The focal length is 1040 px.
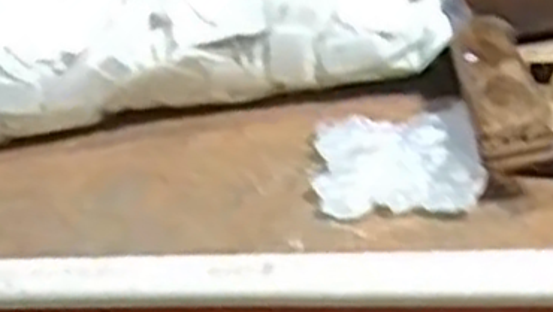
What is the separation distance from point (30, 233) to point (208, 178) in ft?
0.287

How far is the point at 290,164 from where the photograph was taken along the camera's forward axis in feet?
1.671

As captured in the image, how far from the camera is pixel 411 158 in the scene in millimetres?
469

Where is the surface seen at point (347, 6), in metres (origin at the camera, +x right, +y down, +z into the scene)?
(0.036, -0.076, 0.528)

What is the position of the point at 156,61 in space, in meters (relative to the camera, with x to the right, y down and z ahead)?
(-0.060, -0.048, 0.530)

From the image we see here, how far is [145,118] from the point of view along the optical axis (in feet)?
1.830

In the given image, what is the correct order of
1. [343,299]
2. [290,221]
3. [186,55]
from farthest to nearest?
[186,55] > [290,221] > [343,299]

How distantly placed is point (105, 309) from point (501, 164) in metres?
0.181

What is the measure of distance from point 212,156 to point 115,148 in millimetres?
52

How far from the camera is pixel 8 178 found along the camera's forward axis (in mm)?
543

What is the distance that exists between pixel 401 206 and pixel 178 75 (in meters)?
0.148

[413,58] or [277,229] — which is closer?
[277,229]

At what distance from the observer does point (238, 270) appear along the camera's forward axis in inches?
16.95

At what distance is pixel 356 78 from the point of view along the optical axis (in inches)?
21.45

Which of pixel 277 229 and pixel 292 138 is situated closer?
pixel 277 229

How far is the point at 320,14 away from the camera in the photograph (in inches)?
20.86

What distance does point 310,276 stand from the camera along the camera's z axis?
0.425 metres

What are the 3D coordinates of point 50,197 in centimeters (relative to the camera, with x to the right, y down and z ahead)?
(-11.0, 2.0, 51.7)

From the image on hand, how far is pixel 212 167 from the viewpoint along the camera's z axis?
0.524 m

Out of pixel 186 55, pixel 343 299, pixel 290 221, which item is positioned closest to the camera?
pixel 343 299

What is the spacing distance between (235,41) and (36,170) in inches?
4.84

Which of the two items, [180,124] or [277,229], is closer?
[277,229]

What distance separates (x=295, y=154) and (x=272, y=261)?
0.099m
